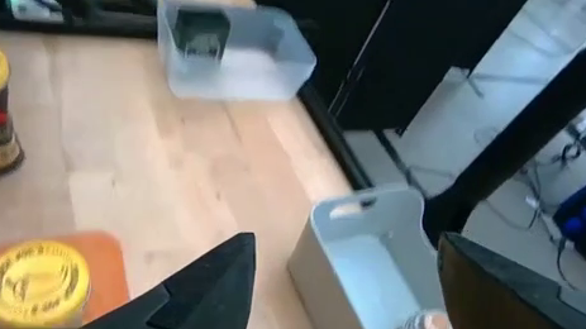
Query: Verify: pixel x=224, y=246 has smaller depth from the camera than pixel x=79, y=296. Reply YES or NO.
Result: YES
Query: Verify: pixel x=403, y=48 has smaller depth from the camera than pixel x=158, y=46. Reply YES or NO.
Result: NO
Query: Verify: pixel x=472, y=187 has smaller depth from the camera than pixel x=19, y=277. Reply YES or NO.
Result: NO
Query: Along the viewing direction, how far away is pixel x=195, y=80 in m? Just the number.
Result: 0.493
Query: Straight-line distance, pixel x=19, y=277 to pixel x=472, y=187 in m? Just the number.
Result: 1.563
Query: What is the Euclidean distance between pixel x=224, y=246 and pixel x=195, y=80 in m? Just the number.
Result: 0.427
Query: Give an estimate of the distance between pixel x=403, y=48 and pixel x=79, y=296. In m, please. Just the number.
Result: 1.619
